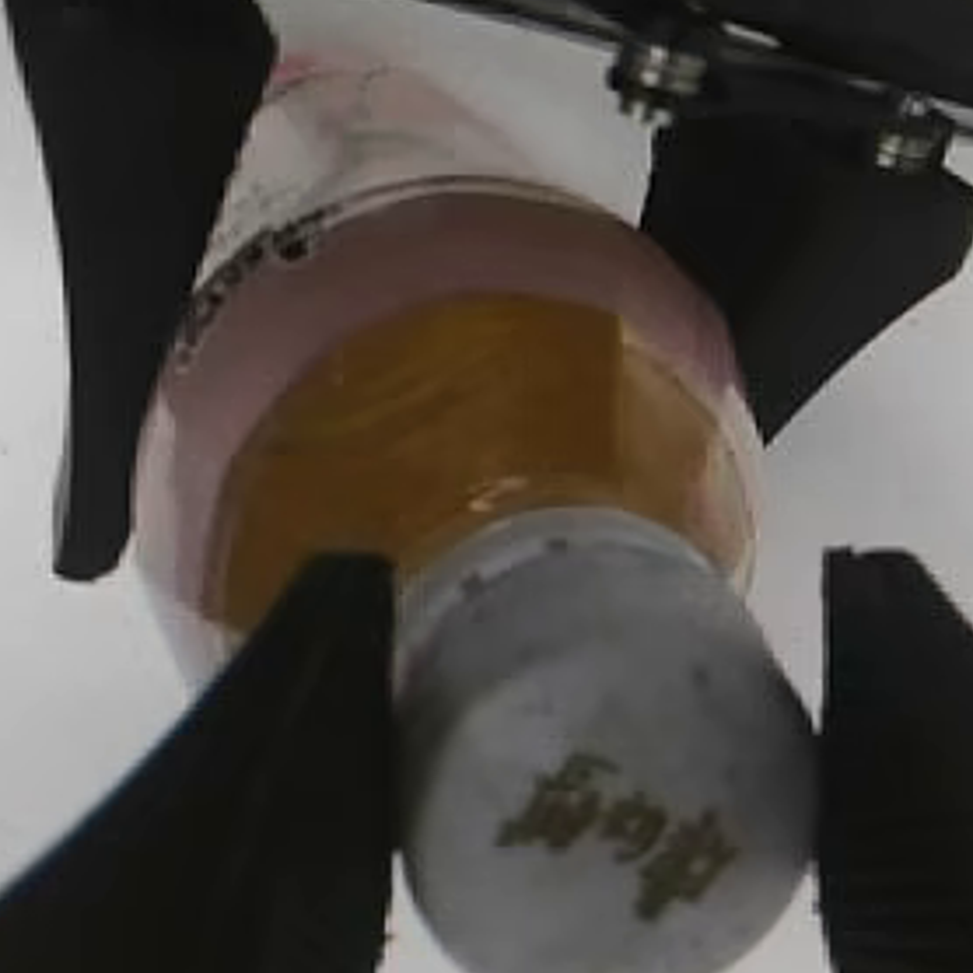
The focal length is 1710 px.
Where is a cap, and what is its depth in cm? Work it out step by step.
Pixel: (603, 729)
Edge pixels: (400, 759), (813, 759)
Size in the image = 813 - 400 = 413 px
True size ≈ 2.7 cm
Depth = focal length * true size / size in the image = 1710 * 2.7 / 413 = 11.2 cm
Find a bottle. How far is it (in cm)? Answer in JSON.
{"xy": [439, 365], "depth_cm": 14.0}
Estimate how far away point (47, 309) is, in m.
0.31
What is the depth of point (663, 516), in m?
0.14
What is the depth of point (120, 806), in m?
0.09
